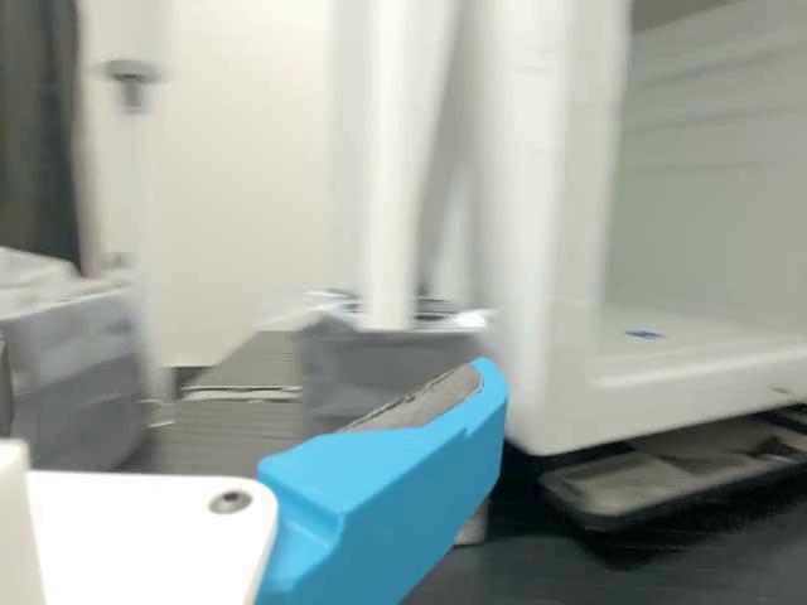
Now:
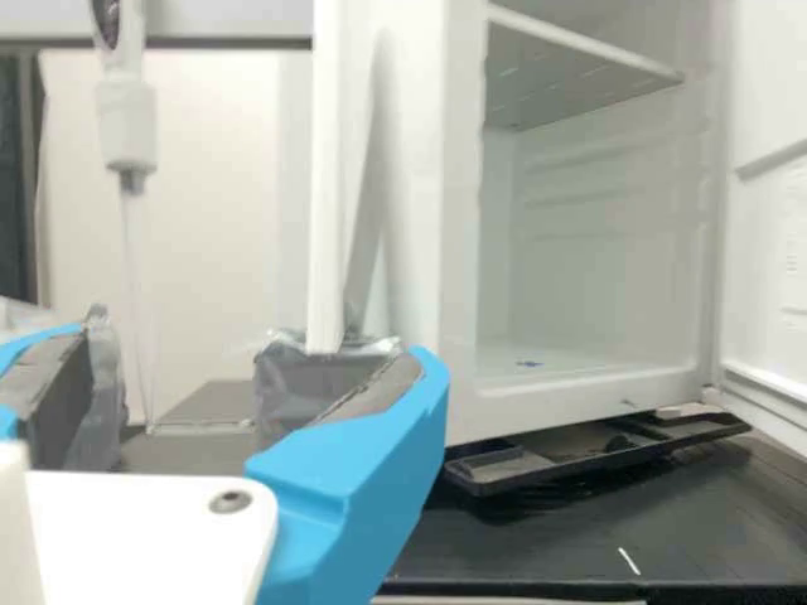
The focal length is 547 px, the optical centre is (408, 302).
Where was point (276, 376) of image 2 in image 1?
[325, 360]
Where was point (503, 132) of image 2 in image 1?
hidden
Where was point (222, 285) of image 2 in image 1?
[270, 229]
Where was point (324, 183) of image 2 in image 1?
[389, 89]
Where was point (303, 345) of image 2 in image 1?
[360, 321]
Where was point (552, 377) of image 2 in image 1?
[682, 357]
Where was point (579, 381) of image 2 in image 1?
[720, 364]
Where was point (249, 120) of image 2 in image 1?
[295, 42]
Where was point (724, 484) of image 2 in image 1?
out of view
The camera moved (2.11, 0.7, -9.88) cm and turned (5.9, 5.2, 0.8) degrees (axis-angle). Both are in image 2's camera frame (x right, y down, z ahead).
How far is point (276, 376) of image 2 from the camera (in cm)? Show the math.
Match in image 1: (325, 360)
Lens distortion: small
Corrected for the turn = (325, 360) rotated by (-5.9, -5.2, -0.8) degrees = (273, 421)
Parallax in y = 421 - 376 = 45 px
Pixels from centre = 421 - 302 = 119 px
Depth = (focal length * move down - pixels from centre * move ahead) / parallax = (547 * 0.7 - 119 * (-9.88)) / 45 = (382.9 - (-1175.72)) / 45 = 1558.62 / 45 = 34.6 cm
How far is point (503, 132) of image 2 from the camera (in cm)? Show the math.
Match in image 1: hidden, so can't triangulate
Depth ≈ 69.1 cm
